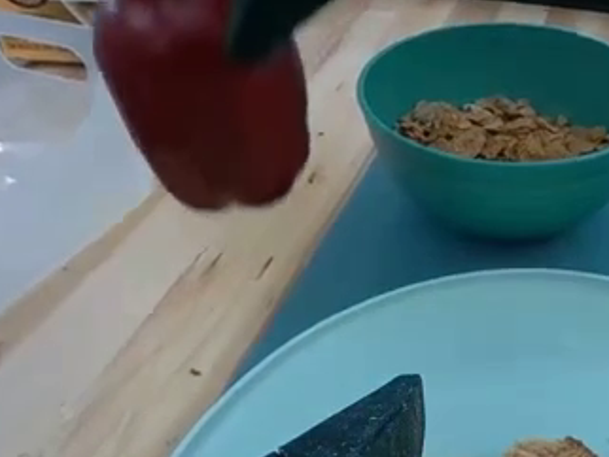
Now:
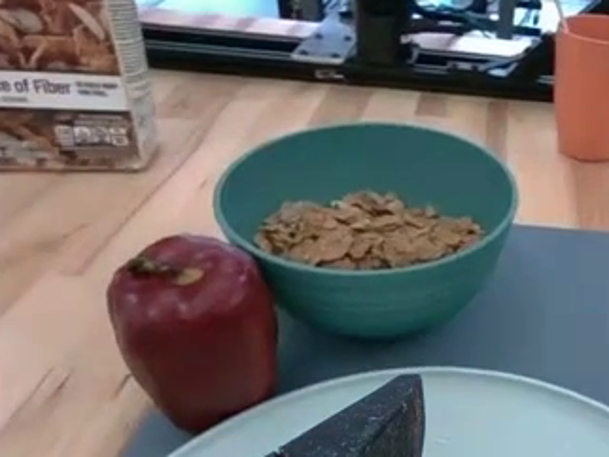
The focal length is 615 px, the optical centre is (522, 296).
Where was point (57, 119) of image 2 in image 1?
hidden
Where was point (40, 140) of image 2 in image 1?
hidden
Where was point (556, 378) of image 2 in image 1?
out of view
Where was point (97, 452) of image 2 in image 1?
[245, 323]
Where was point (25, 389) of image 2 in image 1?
[184, 263]
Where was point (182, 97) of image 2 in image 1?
hidden
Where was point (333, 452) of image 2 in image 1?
on the gripper
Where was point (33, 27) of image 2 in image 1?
out of view
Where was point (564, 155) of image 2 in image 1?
out of view
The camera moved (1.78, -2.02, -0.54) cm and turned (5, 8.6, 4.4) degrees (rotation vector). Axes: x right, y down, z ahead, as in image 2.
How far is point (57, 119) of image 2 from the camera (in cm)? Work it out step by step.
Match in image 1: hidden, so can't triangulate
Estimated depth: about 41.1 cm
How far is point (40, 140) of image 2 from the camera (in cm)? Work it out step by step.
Match in image 1: hidden, so can't triangulate
Estimated depth: about 41.5 cm
